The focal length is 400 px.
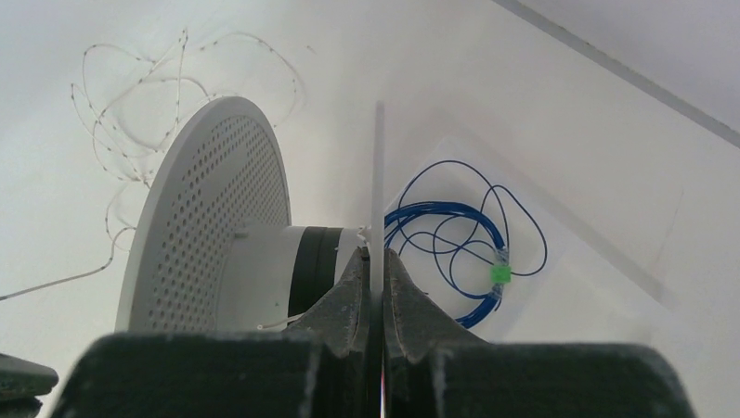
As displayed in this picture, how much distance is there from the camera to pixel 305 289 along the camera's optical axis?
0.159 metres

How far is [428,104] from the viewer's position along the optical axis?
1.391 ft

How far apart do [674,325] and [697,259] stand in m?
0.079

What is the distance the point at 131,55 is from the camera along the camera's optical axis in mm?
405

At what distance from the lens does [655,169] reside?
1.420 ft

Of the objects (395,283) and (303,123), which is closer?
(395,283)

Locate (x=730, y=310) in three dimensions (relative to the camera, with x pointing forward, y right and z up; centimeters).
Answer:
(40.2, 37.6, -10.6)

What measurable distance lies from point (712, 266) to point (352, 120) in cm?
41.3

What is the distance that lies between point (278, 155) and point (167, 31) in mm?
294

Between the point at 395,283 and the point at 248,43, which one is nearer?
the point at 395,283

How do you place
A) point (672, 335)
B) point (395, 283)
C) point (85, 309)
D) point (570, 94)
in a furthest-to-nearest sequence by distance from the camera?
point (570, 94) > point (672, 335) > point (85, 309) > point (395, 283)

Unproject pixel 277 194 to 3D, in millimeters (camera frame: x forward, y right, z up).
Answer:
(221, -51, 8)

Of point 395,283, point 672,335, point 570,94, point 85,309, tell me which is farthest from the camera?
point 570,94

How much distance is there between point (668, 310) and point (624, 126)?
0.204 m

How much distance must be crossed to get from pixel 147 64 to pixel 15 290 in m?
0.236

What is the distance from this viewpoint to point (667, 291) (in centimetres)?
40.0

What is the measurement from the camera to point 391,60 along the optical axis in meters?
0.432

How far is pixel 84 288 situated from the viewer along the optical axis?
350 millimetres

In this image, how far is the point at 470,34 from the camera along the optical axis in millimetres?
450

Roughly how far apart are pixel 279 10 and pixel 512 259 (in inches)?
14.07

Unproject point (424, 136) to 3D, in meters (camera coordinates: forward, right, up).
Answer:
(0.414, 0.057, 0.075)

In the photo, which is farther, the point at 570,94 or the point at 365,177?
the point at 570,94

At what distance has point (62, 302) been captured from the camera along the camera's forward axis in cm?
34.6
